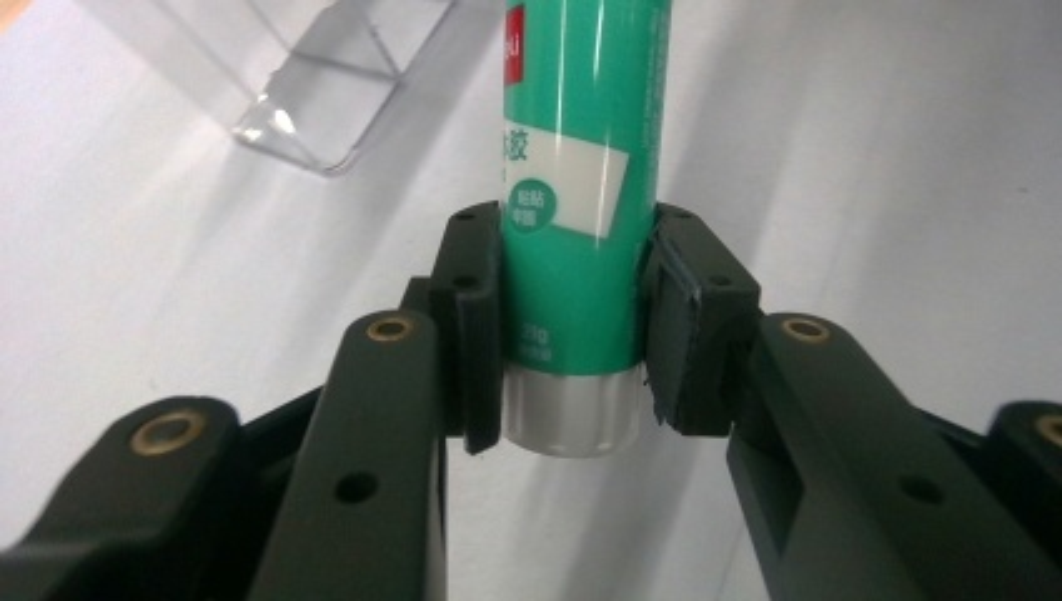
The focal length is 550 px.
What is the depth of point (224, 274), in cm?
18.1
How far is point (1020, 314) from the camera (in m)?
0.12
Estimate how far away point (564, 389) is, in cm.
7.9
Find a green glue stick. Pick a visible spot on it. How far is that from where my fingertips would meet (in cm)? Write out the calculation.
Where the fingertips would meet: pixel (555, 277), depth ≈ 10.8 cm
Green glue stick: pixel (584, 43), depth ≈ 7.0 cm
Ahead = object depth - fingertip depth = 7.0 - 10.8 = -3.8 cm
Right of the fingertips ≈ 0.2 cm
Down from the fingertips ≈ -2.8 cm
Straight-line distance = √(ahead² + right² + down²) = √((-3.8)² + 0.2² + (-2.8)²) = 4.7 cm
